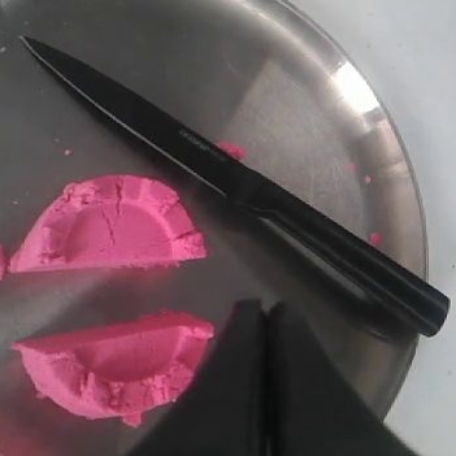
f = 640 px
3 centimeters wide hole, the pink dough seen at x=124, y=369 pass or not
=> no
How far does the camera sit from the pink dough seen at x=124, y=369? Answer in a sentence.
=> The pink dough seen at x=124, y=369 sits about 23.5 centimeters away.
